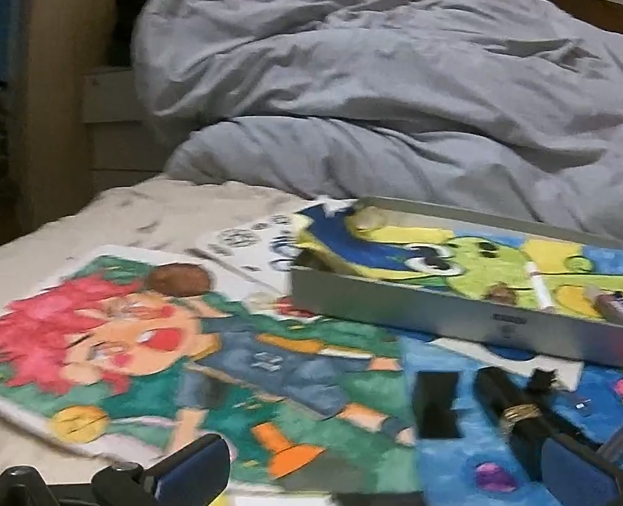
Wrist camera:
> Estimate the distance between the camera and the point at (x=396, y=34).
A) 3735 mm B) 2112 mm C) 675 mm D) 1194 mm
C
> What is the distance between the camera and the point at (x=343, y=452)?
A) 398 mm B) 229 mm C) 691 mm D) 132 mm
B
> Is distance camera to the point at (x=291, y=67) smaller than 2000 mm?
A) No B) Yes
B
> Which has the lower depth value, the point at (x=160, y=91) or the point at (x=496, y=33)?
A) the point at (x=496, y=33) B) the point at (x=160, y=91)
A
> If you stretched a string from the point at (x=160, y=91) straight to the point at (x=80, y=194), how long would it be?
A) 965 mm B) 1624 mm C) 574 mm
C
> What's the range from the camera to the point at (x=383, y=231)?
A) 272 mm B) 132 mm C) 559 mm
C
